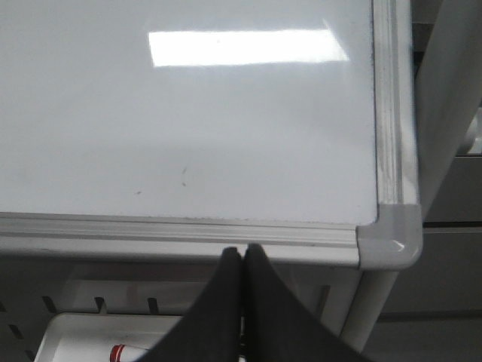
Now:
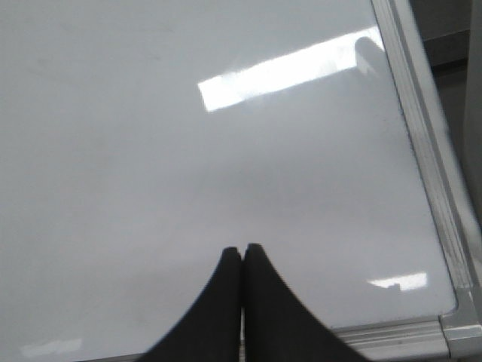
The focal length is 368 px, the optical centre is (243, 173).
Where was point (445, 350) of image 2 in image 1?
[356, 259]
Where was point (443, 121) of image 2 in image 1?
[409, 37]
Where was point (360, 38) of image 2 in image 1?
out of view
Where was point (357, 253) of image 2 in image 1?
[290, 152]
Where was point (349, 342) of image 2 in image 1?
[260, 237]
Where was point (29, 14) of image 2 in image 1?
out of view
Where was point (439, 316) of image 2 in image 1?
[357, 226]
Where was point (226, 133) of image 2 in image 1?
out of view
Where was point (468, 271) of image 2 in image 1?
[396, 187]
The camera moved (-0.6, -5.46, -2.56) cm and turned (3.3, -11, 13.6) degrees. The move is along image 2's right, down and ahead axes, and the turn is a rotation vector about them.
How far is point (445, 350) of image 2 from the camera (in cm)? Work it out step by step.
Same point in image 1: (356, 259)
Lens distortion: small
Corrected for the turn = (356, 259) rotated by (-3.3, 11, -13.6) degrees = (463, 249)
Shift in y = 249 − 350 = -101 px
Pixels from centre = 249 − 173 = 76 px
Depth = (focal length × move down − pixels from centre × move ahead) / shift = (368 × (-5.46) − 76 × (-2.56)) / (-101) = (-2009.28 − (-194.56)) / (-101) = -1814.72 / (-101) = 18.0 cm
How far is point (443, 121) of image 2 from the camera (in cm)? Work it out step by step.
Same point in image 1: (409, 37)
Lens distortion: small
Corrected for the turn = (409, 37) rotated by (-3.3, 11, -13.6) degrees = (458, 1)
Shift in y = 1 − 121 = -120 px
Pixels from centre = 1 − 173 = -172 px
Depth = (focal length × move down − pixels from centre × move ahead) / shift = (368 × (-5.46) − (-172) × (-2.56)) / (-120) = (-2009.28 − 440.32) / (-120) = -2449.6 / (-120) = 20.4 cm
